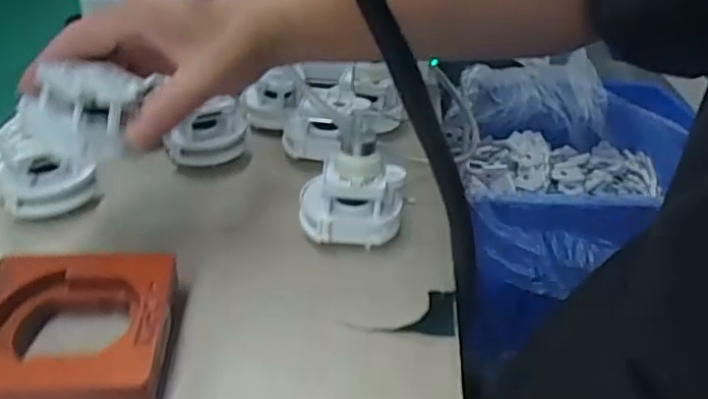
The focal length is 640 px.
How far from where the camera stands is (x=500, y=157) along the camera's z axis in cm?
113.6

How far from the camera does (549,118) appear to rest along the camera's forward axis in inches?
44.61

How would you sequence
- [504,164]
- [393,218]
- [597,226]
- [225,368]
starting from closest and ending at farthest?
[225,368] → [393,218] → [597,226] → [504,164]

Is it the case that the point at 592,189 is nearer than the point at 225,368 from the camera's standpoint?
No

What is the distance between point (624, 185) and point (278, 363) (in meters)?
0.96

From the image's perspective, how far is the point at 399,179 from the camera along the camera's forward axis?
1.407ft

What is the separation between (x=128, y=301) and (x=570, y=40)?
12.56 inches

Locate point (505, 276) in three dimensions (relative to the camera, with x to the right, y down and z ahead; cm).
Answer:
(20.0, 10.2, 84.1)

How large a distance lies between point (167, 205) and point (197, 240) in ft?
0.16

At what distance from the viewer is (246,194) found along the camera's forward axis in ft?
1.59

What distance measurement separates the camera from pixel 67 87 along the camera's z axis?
34.6cm

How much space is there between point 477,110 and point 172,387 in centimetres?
87.5

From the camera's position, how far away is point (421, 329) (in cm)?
37.5

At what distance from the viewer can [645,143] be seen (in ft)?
3.81

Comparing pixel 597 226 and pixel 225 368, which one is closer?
pixel 225 368

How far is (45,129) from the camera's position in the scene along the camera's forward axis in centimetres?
35.3

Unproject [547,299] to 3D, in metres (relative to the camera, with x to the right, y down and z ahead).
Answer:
(0.271, 0.140, 0.890)

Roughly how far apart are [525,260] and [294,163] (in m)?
0.43

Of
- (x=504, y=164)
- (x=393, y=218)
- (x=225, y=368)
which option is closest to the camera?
(x=225, y=368)

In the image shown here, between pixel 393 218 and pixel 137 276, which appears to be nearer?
pixel 137 276

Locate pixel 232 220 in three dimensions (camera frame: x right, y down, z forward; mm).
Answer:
(-87, 15, 456)

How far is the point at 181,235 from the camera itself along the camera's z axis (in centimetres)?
43.4

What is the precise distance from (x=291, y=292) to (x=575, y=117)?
34.34 inches
